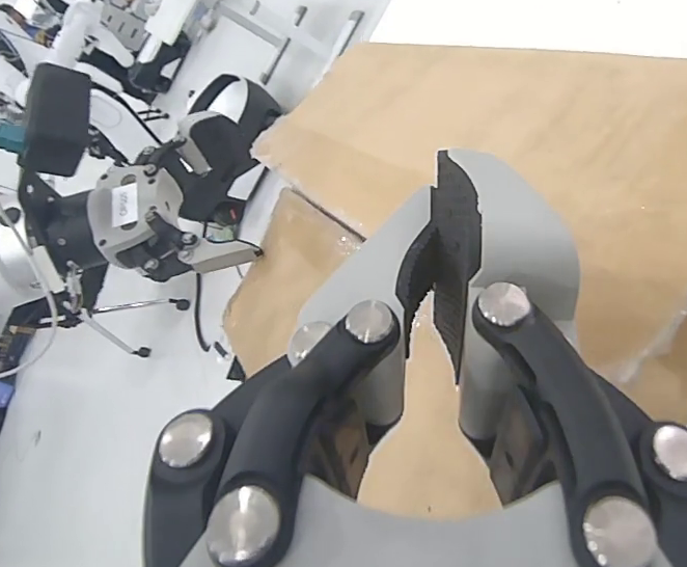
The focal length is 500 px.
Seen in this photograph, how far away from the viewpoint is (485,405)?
92 mm

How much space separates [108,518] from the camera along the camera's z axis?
2648 mm

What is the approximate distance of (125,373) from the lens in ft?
9.805

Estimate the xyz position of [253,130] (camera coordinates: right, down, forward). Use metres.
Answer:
(-0.399, -0.655, 2.153)

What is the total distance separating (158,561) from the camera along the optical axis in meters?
0.070

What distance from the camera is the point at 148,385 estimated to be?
105.51 inches

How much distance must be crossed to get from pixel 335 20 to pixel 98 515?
2.610 meters

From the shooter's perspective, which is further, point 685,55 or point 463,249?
point 685,55

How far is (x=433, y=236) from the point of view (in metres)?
0.111

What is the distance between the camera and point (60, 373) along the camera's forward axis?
13.082 ft

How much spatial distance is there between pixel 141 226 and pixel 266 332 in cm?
12.9

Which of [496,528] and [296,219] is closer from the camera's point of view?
[496,528]

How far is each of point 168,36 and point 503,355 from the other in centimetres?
210.2

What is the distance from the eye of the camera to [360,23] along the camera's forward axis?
6.621ft

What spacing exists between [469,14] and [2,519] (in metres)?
4.912

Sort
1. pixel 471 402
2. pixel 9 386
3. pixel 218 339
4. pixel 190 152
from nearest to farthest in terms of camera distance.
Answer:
pixel 471 402 → pixel 190 152 → pixel 218 339 → pixel 9 386

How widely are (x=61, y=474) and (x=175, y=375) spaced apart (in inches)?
56.96

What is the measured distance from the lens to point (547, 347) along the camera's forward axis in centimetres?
7.8

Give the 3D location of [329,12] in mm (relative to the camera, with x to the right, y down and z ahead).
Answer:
(-104, -1303, 2273)

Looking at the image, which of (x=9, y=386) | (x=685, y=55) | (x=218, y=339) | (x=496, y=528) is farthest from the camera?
(x=9, y=386)

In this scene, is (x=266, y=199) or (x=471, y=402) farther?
(x=266, y=199)

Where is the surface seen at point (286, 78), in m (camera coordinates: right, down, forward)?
(-0.307, -1.015, 2.428)

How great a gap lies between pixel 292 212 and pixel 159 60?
4.296m
